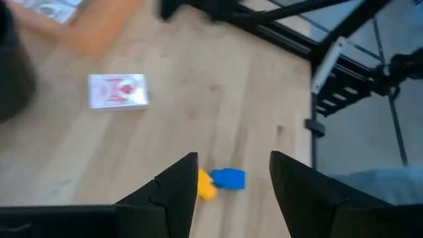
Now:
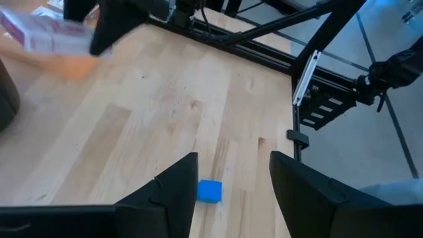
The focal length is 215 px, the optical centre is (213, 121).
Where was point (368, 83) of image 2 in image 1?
[387, 74]
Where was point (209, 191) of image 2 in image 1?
[231, 179]
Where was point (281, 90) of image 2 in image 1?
[300, 76]
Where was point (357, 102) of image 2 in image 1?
[371, 92]
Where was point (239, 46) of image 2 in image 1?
[261, 27]
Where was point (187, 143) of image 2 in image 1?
[208, 129]
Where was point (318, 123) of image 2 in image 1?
[328, 110]
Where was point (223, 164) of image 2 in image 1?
[243, 152]
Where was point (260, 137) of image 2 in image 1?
[279, 125]
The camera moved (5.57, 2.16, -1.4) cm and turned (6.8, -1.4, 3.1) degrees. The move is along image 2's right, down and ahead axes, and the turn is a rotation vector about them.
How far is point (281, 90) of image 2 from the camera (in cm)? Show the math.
Same point in image 1: (300, 76)
Lens distortion: small
Corrected for the turn = (300, 76) rotated by (-6.8, 1.4, -3.1) degrees = (303, 97)
Shift in x = 303 - 281 = 22 px
Pixels from centre = 303 - 213 = 90 px
Depth = (focal length × move right - pixels from centre × move ahead) / shift = (215 × 5.57 - 90 × (-1.4)) / 22 = (1197.55 - (-126)) / 22 = 1323.55 / 22 = 60.2 cm
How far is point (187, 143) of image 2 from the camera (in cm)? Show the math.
Same point in image 1: (208, 129)
Lens distortion: small
Corrected for the turn = (208, 129) rotated by (-6.8, 1.4, -3.1) degrees = (214, 155)
Shift in x = 214 - 187 = 27 px
Pixels from centre = 214 - 213 = 1 px
Depth = (focal length × move right - pixels from centre × move ahead) / shift = (215 × 5.57 - 1 × (-1.4)) / 27 = (1197.55 - (-1.4)) / 27 = 1198.95 / 27 = 44.4 cm
